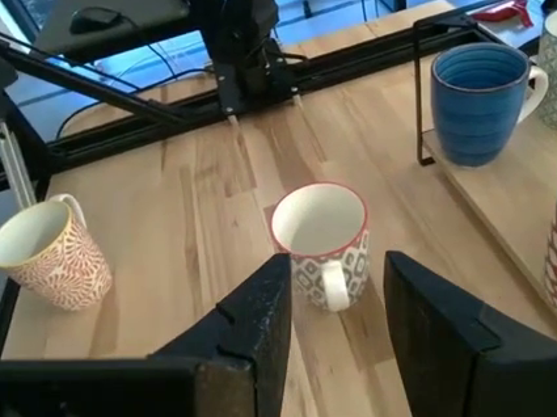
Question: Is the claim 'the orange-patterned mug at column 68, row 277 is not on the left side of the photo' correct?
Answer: no

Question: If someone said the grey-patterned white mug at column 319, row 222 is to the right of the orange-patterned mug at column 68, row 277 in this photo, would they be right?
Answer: yes

